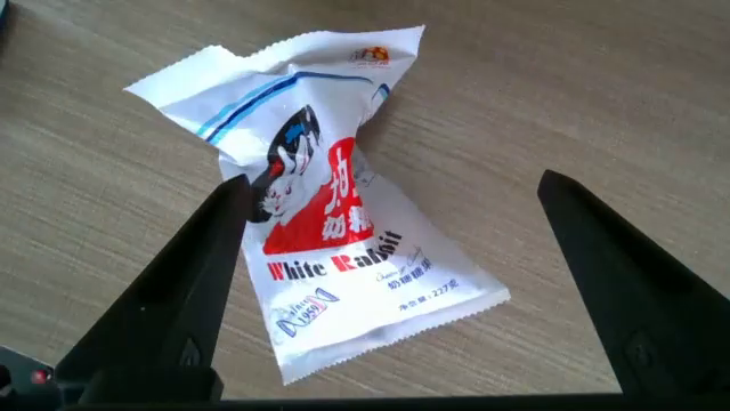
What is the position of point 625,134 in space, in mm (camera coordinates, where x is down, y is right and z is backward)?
(-44, 162, -231)

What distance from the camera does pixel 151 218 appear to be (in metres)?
0.23

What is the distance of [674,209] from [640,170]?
32 millimetres

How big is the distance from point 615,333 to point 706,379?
2.3 centimetres

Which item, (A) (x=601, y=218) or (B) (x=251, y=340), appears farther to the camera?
(B) (x=251, y=340)

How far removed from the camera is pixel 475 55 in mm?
232

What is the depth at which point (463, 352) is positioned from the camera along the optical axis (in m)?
0.22

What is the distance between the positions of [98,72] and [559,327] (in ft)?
1.06

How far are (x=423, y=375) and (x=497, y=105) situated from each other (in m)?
0.17

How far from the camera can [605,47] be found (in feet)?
0.76

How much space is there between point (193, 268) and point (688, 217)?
11.09 inches

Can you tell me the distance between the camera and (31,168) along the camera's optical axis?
9.05 inches

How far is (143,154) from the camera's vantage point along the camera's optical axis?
231 millimetres

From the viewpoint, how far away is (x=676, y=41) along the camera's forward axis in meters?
0.23

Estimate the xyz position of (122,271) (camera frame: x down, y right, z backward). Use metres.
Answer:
(0.041, -0.149, -0.229)

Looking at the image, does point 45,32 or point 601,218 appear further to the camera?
point 45,32

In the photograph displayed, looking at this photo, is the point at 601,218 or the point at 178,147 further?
the point at 178,147

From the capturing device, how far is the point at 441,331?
223 millimetres

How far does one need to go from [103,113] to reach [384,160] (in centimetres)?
17.8

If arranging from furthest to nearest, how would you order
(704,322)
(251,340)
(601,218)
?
(251,340), (601,218), (704,322)

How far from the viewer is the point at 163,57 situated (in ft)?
0.76

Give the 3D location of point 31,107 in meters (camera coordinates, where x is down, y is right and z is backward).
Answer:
(-0.060, -0.207, -0.231)

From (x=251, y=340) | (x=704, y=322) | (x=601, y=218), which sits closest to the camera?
(x=704, y=322)
